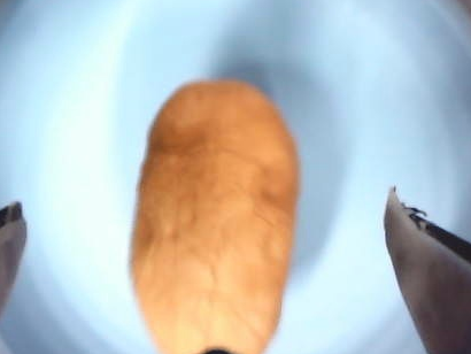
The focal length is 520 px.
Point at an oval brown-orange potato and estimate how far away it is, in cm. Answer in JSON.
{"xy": [218, 186], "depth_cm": 15.1}
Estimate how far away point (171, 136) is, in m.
0.16
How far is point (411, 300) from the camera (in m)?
0.12
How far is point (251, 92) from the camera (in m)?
0.16
